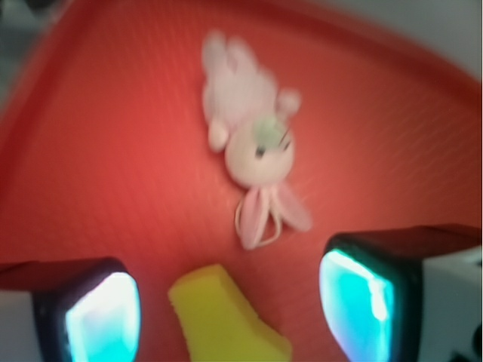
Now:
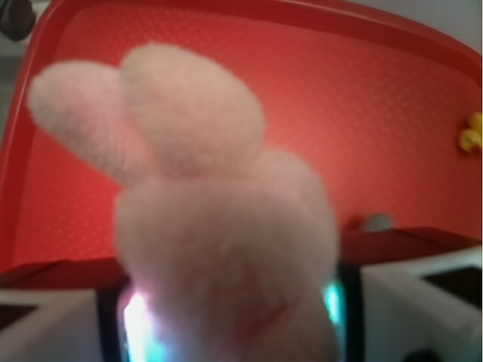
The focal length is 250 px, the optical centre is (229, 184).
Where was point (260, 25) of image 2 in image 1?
[341, 46]
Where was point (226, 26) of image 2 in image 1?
[302, 40]
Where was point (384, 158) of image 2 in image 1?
[457, 220]
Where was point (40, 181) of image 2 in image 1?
[36, 183]
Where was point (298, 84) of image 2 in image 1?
[377, 121]
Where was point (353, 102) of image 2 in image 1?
[433, 152]
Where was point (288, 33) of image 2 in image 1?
[370, 62]
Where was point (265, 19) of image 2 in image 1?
[347, 41]
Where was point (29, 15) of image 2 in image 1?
out of view
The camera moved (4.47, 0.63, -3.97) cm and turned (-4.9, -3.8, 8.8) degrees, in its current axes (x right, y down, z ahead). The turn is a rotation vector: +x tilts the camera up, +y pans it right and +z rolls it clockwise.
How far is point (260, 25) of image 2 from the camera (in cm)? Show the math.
Same point in image 1: (341, 46)
Lens distortion: too large to triangulate
Depth ≈ 18.6 cm
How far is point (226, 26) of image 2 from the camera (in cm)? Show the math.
Same point in image 1: (302, 40)
Lens distortion: too large to triangulate
Depth ≈ 18.7 cm
